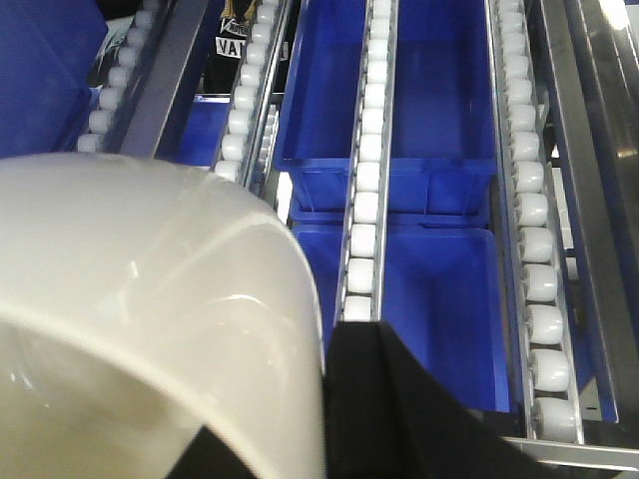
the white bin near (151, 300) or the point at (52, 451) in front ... white bin near (151, 300)
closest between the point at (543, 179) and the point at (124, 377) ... point at (124, 377)
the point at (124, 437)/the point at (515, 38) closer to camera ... point at (124, 437)
